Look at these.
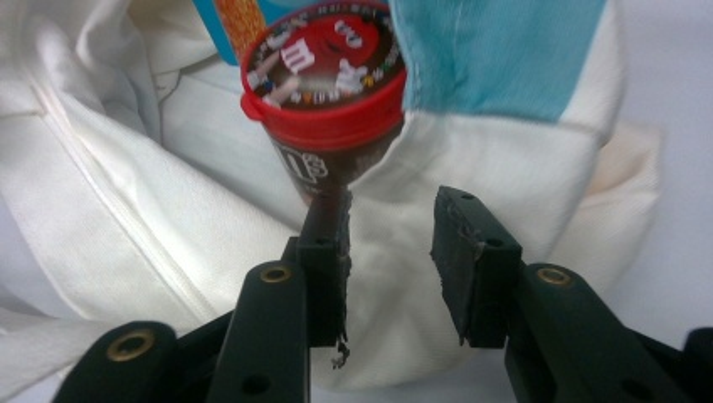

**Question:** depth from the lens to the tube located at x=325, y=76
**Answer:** 0.12m

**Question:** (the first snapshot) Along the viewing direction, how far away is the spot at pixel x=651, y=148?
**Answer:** 0.13m

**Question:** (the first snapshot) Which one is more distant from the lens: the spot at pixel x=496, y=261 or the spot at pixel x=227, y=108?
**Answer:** The spot at pixel x=227, y=108

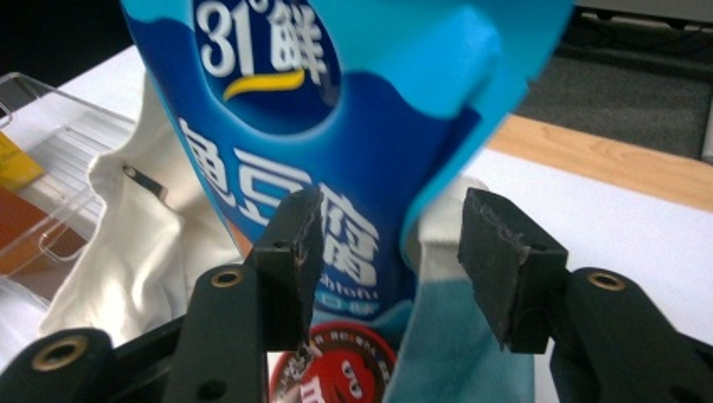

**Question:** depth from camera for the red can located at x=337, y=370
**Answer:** 0.17m

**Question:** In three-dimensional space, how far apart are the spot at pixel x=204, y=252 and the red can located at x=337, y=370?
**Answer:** 0.17m

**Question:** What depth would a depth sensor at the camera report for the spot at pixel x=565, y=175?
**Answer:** 0.34m

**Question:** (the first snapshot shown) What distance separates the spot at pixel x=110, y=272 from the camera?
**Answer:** 0.15m

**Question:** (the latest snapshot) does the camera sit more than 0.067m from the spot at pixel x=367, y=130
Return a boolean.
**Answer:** True

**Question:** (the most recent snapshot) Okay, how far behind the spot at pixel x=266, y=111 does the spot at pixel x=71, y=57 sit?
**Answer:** 0.95m

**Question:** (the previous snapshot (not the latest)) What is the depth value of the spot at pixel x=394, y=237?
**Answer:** 0.12m

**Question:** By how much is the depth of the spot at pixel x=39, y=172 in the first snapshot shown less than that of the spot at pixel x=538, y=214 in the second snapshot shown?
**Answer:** 0.16m

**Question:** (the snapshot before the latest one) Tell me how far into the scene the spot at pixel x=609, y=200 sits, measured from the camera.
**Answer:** 0.13m

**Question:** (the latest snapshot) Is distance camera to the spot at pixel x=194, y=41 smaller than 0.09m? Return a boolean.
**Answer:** False

